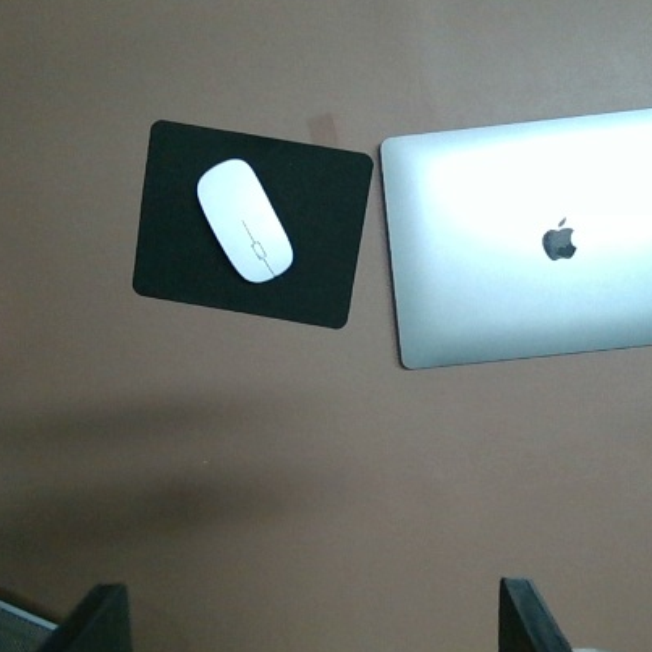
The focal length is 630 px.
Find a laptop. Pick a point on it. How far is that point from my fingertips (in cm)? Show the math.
Where the fingertips would meet: at (318, 595), depth ~ 16.4 cm
Laptop: at (558, 237), depth ~ 57.0 cm
Forward = object depth - fingertip depth = 57.0 - 16.4 = 40.6 cm
Right of the fingertips ~ 19.3 cm
Down from the fingertips ~ -17.2 cm
Straight-line distance = sqrt(forward**2 + right**2 + down**2) = sqrt(40.6**2 + 19.3**2 + (-17.2)**2) = 48.1 cm
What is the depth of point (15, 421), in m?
0.620
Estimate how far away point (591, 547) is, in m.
0.620
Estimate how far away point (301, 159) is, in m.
0.571
